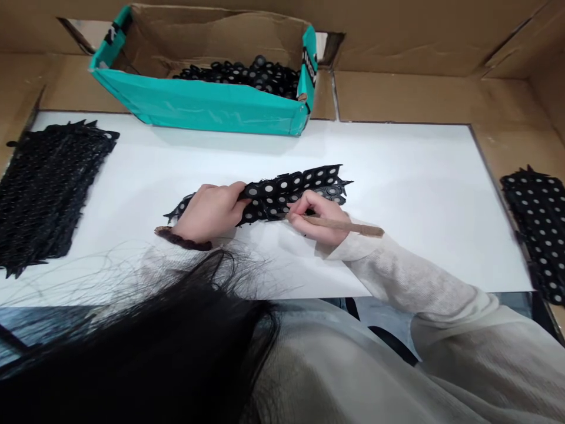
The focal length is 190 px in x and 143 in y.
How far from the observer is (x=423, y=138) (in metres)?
0.365

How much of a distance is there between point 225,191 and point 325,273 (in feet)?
0.670

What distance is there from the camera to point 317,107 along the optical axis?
37.7 cm

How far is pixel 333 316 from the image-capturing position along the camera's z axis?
36.1 cm

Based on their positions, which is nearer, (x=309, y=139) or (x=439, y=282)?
(x=439, y=282)

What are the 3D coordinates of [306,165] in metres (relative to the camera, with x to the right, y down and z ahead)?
(0.042, -0.110, 0.333)

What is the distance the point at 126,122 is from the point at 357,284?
0.545 meters

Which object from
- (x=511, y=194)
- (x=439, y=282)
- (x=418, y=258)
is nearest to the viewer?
(x=439, y=282)

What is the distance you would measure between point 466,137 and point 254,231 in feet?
1.596

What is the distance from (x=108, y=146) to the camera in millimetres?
334

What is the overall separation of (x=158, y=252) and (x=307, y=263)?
0.615 ft

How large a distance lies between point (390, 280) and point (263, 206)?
0.217m

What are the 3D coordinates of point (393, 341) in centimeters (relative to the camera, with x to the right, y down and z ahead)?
(24.9, 38.8, 39.8)

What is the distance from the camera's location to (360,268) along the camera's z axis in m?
0.248

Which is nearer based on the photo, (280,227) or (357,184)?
(280,227)

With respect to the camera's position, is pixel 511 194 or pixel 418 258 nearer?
pixel 418 258

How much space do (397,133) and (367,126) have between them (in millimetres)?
63

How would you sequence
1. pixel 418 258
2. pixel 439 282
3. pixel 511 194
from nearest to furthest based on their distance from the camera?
pixel 439 282 → pixel 418 258 → pixel 511 194

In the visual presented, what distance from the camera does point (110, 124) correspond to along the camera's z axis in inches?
13.96

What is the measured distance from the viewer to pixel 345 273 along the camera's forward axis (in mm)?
266

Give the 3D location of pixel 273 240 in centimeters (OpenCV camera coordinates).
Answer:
(-1.3, 5.9, 28.4)

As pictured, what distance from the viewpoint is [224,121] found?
0.315 meters

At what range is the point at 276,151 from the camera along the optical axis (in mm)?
339
